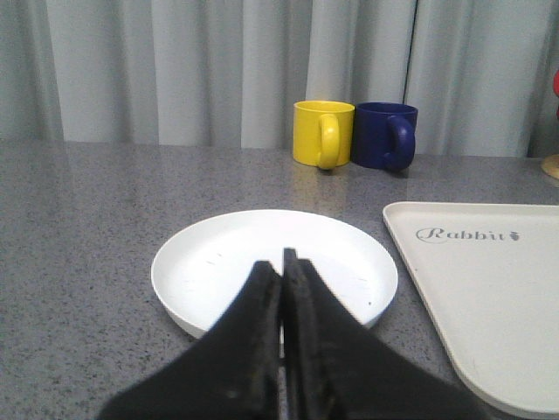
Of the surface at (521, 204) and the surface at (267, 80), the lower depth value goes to the surface at (521, 204).
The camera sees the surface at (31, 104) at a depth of 71.4 cm.
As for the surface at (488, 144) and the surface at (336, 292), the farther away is the surface at (488, 144).
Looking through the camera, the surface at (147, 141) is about 73.5 cm away.
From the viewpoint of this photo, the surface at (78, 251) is 37.4 cm away.
